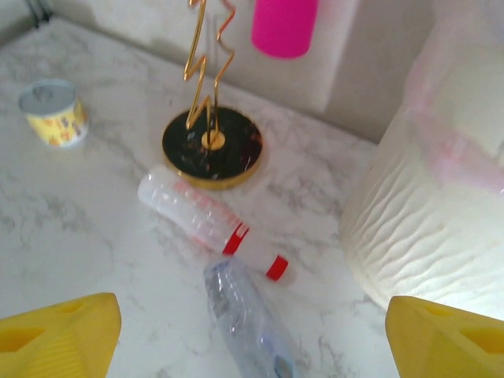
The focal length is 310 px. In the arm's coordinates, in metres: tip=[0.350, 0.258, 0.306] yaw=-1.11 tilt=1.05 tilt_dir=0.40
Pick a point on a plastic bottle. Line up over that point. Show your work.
Plastic bottle: pixel (248, 319)
Where the gripper would land: below the image
Gap right in the image: about 0.016 m
Gap up in the image: about 0.051 m
Image right, in the arm's axes = (cos(yaw), sin(yaw)) = (cos(-1.11), sin(-1.11)) = (0.445, -0.896)
Image up, in the arm's axes = (-sin(yaw), cos(yaw)) = (0.896, 0.445)
Move = gap right * image right + gap up * image up = 0.016 * (0.445, -0.896) + 0.051 * (0.896, 0.445) = (0.053, 0.008) m
Goal = tip + move = (0.350, 0.258) + (0.053, 0.008) = (0.403, 0.266) m
Length of the move = sqrt(0.053^2 + 0.008^2) = 0.054 m
Lined up before the move (within 0.02 m)? 0.054 >= 0.02, so no
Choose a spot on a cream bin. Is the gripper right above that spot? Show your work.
Cream bin: pixel (433, 220)
Where the gripper would land: below the image
Gap right in the image: about 0.148 m
Gap up in the image: about 0.096 m
Image right, in the arm's axes = (cos(yaw), sin(yaw)) = (cos(-1.11), sin(-1.11)) = (0.445, -0.896)
Image up, in the arm's axes = (-sin(yaw), cos(yaw)) = (0.896, 0.445)
Move = gap right * image right + gap up * image up = 0.148 * (0.445, -0.896) + 0.096 * (0.896, 0.445) = (0.152, -0.090) m
Goal = tip + move = (0.350, 0.258) + (0.152, -0.090) = (0.502, 0.168) m
Length of the move = sqrt(0.152^2 + (-0.090)^2) = 0.177 m
Lined up (within 0.02 m)? 0.177 >= 0.02, so no
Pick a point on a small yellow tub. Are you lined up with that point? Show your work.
Small yellow tub: pixel (51, 114)
Where the gripper would land: below the image
Gap right in the image: about -0.258 m
Gap up in the image: about 0.301 m
Image right, in the arm's axes = (cos(yaw), sin(yaw)) = (cos(-1.11), sin(-1.11)) = (0.445, -0.896)
Image up, in the arm's axes = (-sin(yaw), cos(yaw)) = (0.896, 0.445)
Move = gap right * image right + gap up * image up = -0.258 * (0.445, -0.896) + 0.301 * (0.896, 0.445) = (0.155, 0.365) m
Goal = tip + move = (0.350, 0.258) + (0.155, 0.365) = (0.505, 0.623) m
Length of the move = sqrt(0.155^2 + 0.365^2) = 0.397 m
Lined up (within 0.02 m)? 0.397 >= 0.02, so no
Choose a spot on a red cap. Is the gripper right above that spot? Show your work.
Red cap: pixel (277, 268)
Where the gripper would land: below the image
Gap right in the image: about 0.051 m
Gap up in the image: about 0.114 m
Image right, in the arm's axes = (cos(yaw), sin(yaw)) = (cos(-1.11), sin(-1.11)) = (0.445, -0.896)
Image up, in the arm's axes = (-sin(yaw), cos(yaw)) = (0.896, 0.445)
Move = gap right * image right + gap up * image up = 0.051 * (0.445, -0.896) + 0.114 * (0.896, 0.445) = (0.125, 0.005) m
Goal = tip + move = (0.350, 0.258) + (0.125, 0.005) = (0.475, 0.263) m
Length of the move = sqrt(0.125^2 + 0.005^2) = 0.125 m
Lined up (within 0.02 m)? 0.125 >= 0.02, so no
